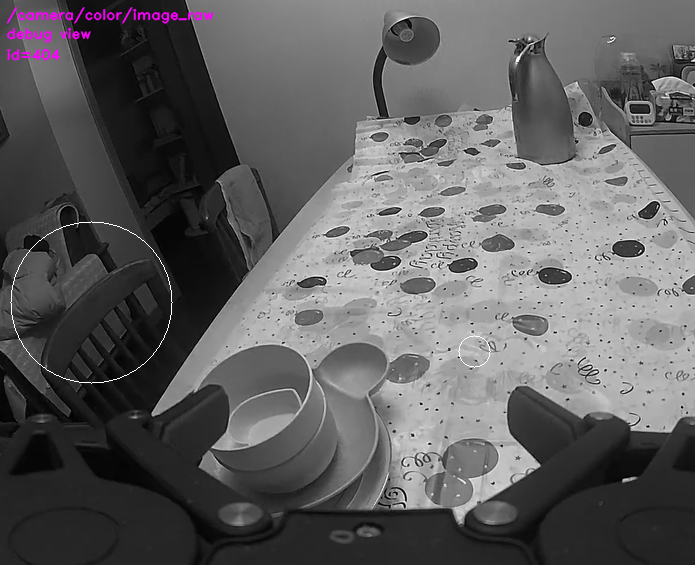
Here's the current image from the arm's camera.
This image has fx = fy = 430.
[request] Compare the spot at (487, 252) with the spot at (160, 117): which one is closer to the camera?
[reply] The spot at (487, 252).
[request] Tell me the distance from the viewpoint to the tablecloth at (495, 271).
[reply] 0.576 meters.
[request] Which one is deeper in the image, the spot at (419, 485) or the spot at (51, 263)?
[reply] The spot at (51, 263).
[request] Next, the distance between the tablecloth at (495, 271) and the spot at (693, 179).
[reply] 0.797 meters.
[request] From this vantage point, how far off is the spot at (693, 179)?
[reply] 0.846 meters.
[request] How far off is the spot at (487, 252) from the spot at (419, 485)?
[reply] 0.388 meters.
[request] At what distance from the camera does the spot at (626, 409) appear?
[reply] 0.329 meters.
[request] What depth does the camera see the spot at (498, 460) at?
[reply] 0.338 meters.
